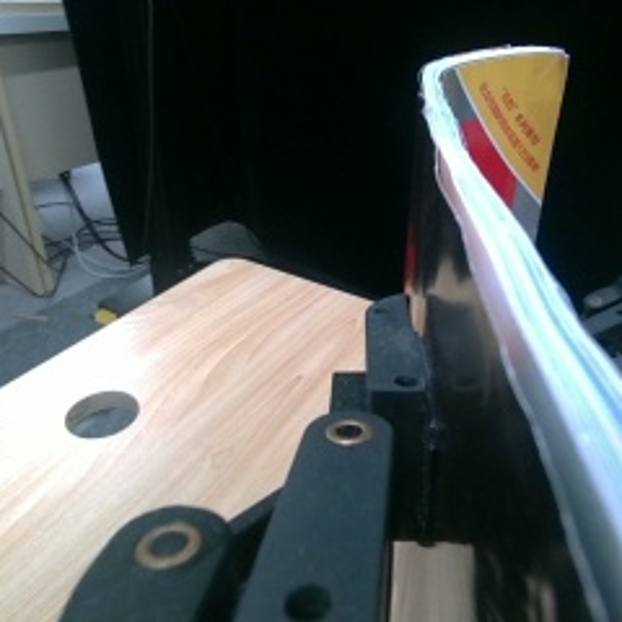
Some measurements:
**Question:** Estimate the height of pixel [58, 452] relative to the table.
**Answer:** It's 0.0 inches up.

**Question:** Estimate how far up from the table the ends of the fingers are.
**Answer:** I'd estimate 8.9 inches.

